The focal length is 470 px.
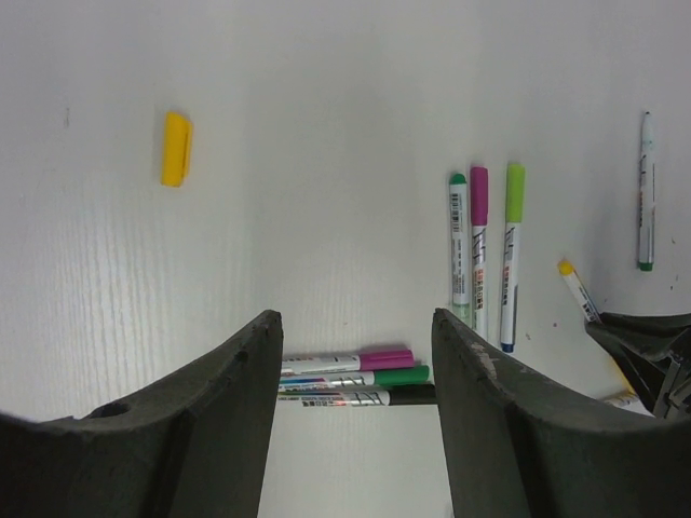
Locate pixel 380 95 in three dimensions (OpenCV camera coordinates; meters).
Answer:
(0.024, -0.108, 0.308)

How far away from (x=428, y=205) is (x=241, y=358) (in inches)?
9.76

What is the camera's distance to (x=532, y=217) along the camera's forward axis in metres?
0.352

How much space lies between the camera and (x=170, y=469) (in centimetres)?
6.2

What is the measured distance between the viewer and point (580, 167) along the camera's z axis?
0.358 metres

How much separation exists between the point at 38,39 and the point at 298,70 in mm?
141

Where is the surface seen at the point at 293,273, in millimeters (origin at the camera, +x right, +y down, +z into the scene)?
(-34, 10, 307)

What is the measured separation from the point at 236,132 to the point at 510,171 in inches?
7.62

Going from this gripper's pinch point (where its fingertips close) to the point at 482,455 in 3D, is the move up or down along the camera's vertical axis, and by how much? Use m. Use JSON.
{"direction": "down", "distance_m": 0.017}

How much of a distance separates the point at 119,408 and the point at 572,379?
38.8 centimetres

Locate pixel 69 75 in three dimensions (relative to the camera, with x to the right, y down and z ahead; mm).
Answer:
(-152, -101, 260)

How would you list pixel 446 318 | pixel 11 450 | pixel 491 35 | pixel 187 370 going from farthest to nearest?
pixel 491 35 > pixel 446 318 > pixel 187 370 > pixel 11 450

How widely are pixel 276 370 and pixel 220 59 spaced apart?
215 mm

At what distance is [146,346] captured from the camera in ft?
0.945

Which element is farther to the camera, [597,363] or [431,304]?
[597,363]

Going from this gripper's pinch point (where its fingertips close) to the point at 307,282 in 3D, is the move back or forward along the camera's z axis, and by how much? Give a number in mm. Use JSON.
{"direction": "forward", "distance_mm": 161}

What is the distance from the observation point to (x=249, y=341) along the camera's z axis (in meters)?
0.111

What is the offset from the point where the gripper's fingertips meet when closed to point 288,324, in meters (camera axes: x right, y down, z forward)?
(-0.041, 0.024, 0.161)

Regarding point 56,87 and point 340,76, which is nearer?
point 56,87

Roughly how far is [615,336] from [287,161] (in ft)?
0.878

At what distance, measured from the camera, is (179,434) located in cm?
6.5

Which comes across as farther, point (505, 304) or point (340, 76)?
point (505, 304)

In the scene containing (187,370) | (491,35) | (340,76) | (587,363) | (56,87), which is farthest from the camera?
(587,363)

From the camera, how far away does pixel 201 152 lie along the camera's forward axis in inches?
11.14

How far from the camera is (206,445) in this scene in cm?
7.6

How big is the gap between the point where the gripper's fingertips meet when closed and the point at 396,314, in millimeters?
185

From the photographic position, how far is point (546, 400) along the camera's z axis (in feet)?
0.247
